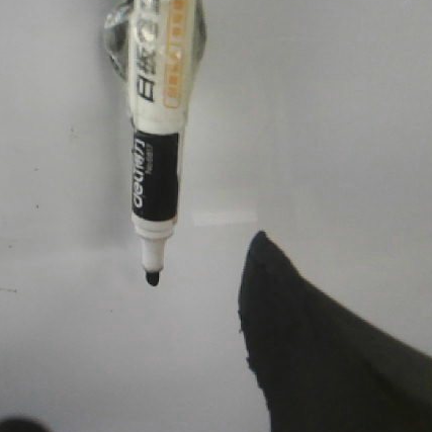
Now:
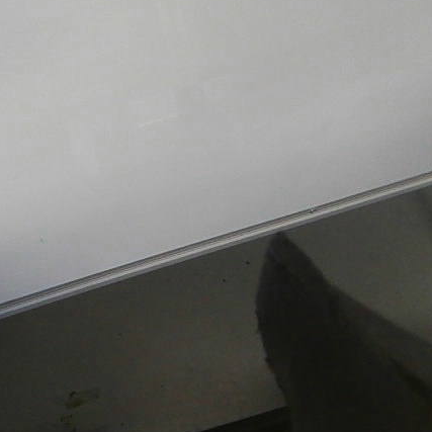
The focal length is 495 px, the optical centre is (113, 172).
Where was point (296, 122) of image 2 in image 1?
out of view
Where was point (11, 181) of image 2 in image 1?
[50, 338]
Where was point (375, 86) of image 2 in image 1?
out of view
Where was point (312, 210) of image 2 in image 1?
out of view
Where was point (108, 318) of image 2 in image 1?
out of view
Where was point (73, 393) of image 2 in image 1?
out of view
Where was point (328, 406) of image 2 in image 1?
on the gripper
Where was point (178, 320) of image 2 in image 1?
out of view
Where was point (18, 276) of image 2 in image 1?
out of view
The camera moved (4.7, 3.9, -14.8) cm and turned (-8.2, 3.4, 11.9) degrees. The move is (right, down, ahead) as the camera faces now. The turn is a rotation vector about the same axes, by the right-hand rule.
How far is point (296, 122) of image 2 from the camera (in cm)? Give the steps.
In image 1: out of view, so can't triangulate
Depth by eye ≈ 40.2 cm
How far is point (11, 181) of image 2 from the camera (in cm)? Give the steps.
In image 1: (50, 338)
Lens distortion: small
Corrected for the turn = (50, 338) rotated by (8.2, -3.4, -11.9) degrees = (50, 276)
Shift in y = 276 − 181 = 95 px
Pixels from centre = 276 − 172 = 104 px
Depth = (focal length × move down − pixels from centre × move ahead) / shift = (495 × 3.9 − 104 × (-14.8)) / 95 = (1930.5 − (-1539.2)) / 95 = 3469.7 / 95 = 36.5 cm
